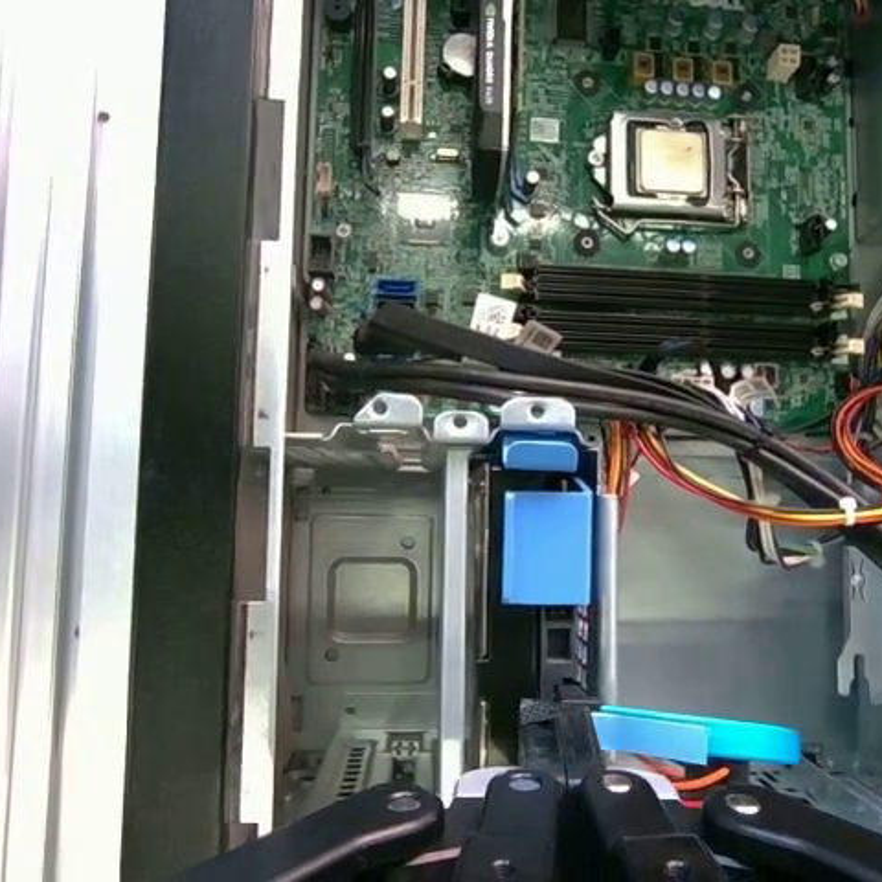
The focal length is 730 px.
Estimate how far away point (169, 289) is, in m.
0.144
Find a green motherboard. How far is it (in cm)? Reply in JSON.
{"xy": [395, 212], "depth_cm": 31.0}
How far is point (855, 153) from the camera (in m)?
0.341
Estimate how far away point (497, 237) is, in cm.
31.4
